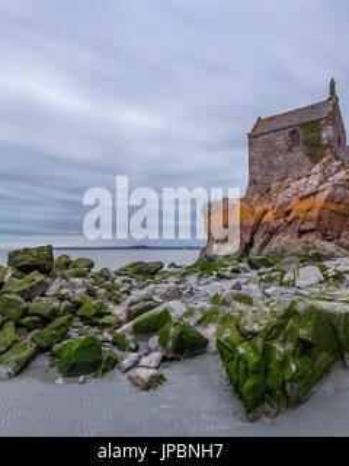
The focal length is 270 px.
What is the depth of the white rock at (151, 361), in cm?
414.1
